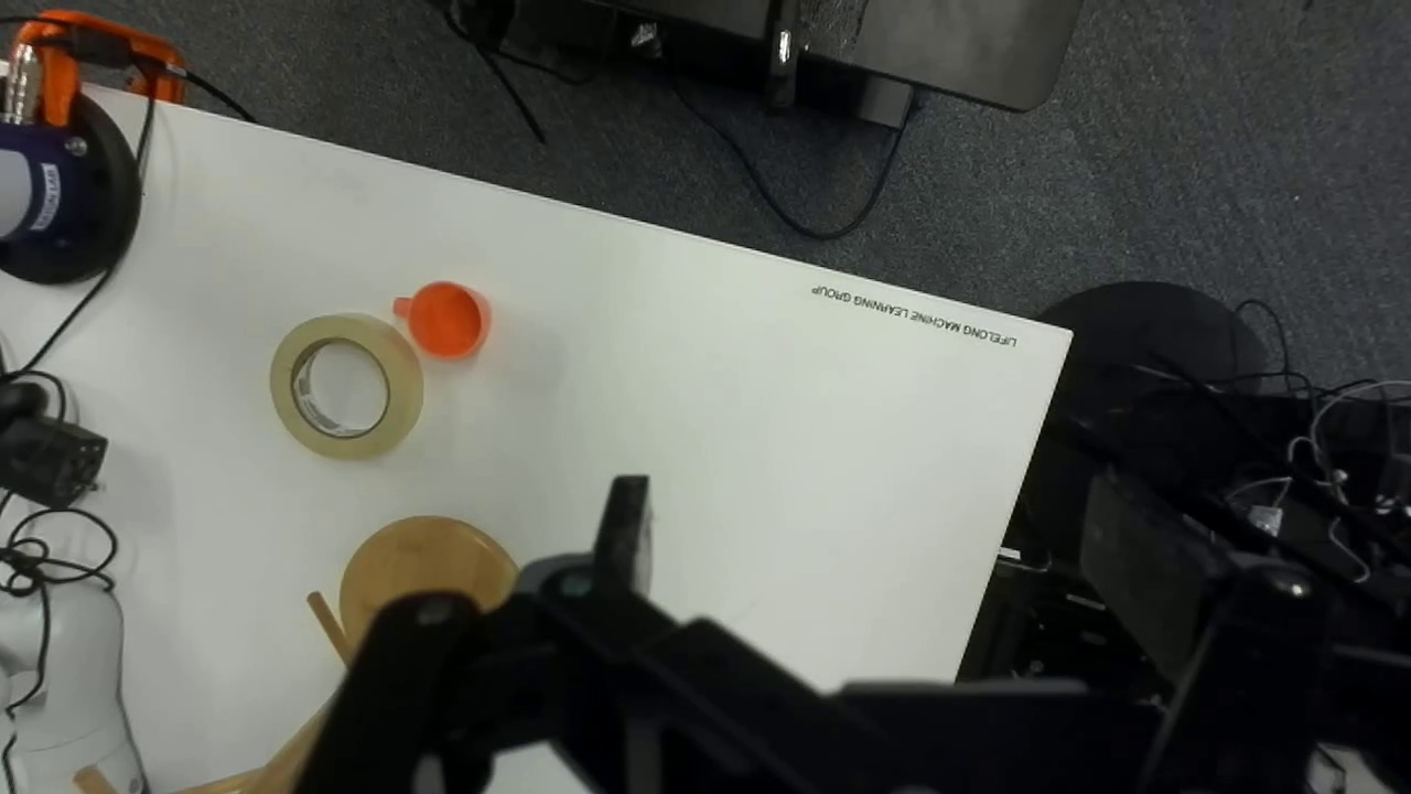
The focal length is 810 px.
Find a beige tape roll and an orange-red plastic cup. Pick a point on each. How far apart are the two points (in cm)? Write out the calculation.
Beige tape roll: at (340, 442), depth ≈ 63.9 cm
Orange-red plastic cup: at (443, 312), depth ≈ 62.3 cm
Offset across the image ≈ 13.3 cm
Depth offset = 63.9 - 62.3 = 1.6 cm
Total distance = sqrt(offset across the image^2 + depth offset^2) = sqrt(13.3^2 + 1.6^2) = 13.4 cm
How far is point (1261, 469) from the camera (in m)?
0.962
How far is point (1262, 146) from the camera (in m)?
1.265
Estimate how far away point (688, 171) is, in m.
1.348
